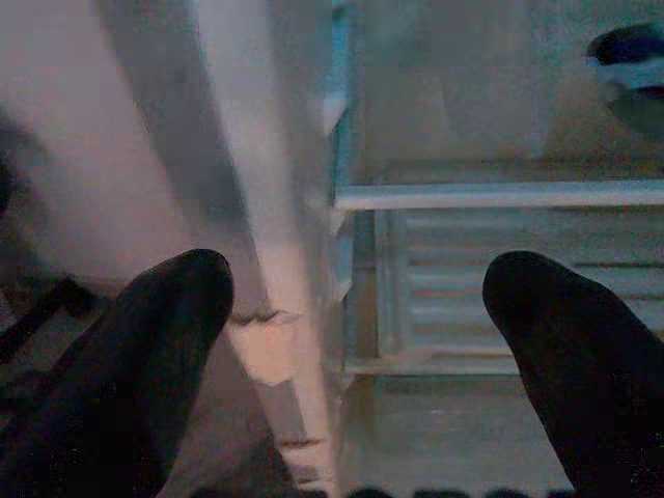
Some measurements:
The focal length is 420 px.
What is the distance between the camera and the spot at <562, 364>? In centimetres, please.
7 cm

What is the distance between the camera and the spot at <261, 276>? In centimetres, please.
13 cm

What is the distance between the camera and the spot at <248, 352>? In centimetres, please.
15 cm

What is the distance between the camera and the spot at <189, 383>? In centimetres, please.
8 cm

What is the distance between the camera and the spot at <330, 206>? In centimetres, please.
18 cm

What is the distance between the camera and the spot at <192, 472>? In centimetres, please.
69 cm

